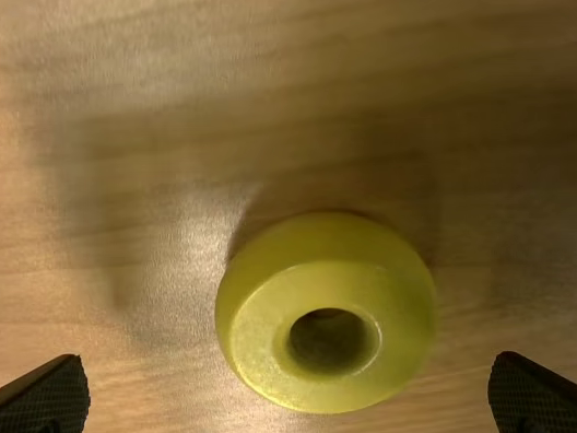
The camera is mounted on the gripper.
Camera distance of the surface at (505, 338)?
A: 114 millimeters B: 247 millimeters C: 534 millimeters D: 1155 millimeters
A: 114 millimeters
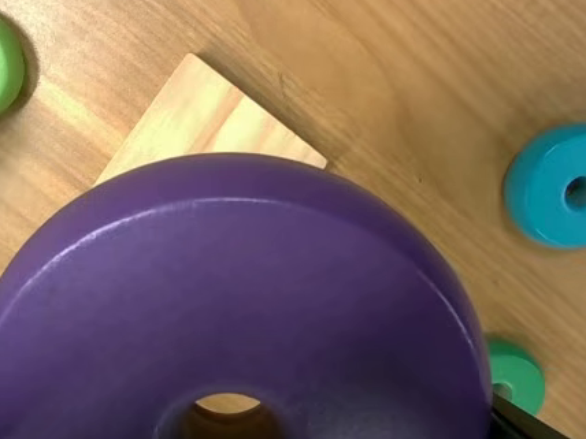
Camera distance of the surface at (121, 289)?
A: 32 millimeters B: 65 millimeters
B: 65 millimeters
